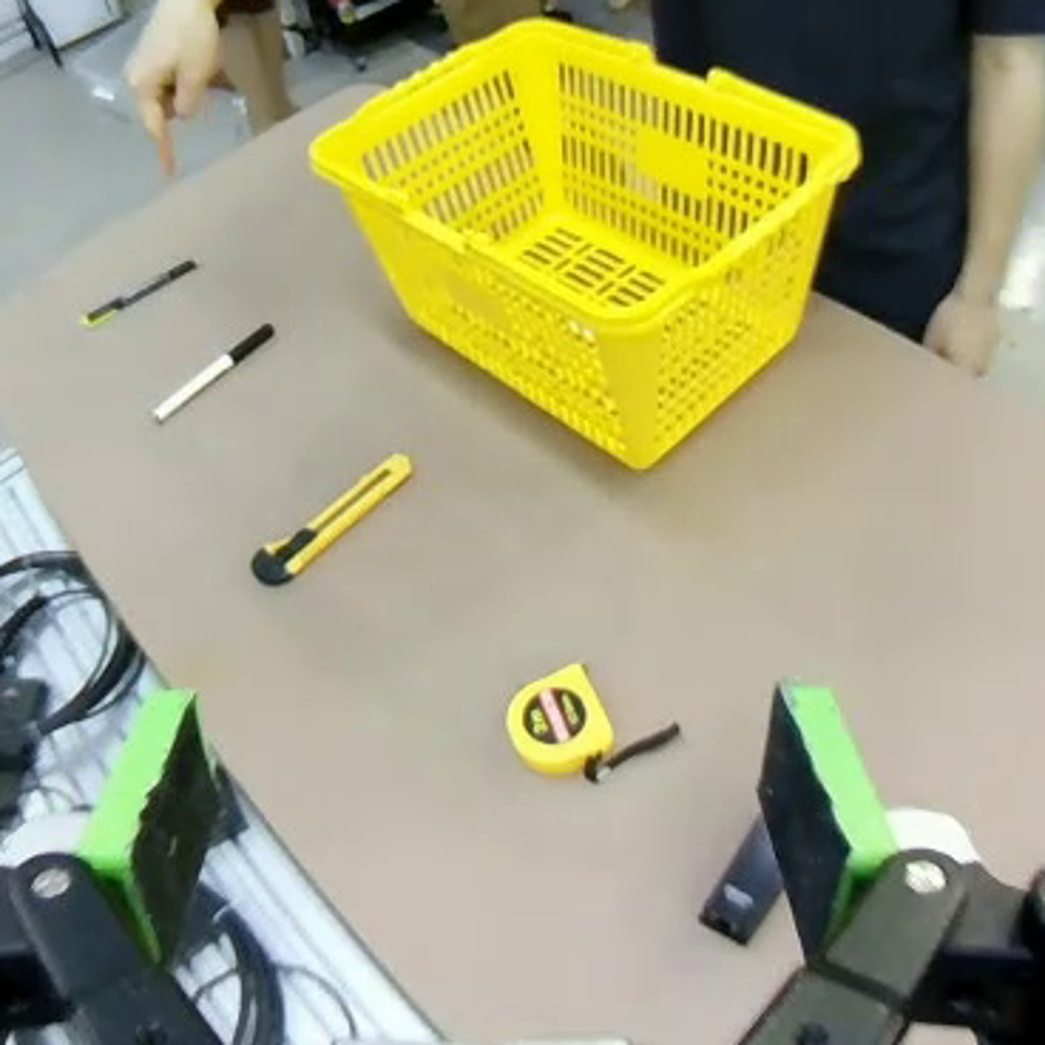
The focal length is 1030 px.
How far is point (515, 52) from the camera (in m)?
0.859
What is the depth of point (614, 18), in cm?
320.6
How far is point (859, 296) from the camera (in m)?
0.953
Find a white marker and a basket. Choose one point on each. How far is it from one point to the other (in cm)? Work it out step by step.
White marker: at (239, 353), depth: about 91.5 cm
Basket: at (600, 220), depth: about 92.7 cm
Difference across the image: about 34.8 cm
Depth difference = 92.7 - 91.5 = 1.2 cm
Total distance = sqrt(difference across the image^2 + depth difference^2) = sqrt(34.8^2 + 1.2^2) = 34.8 cm
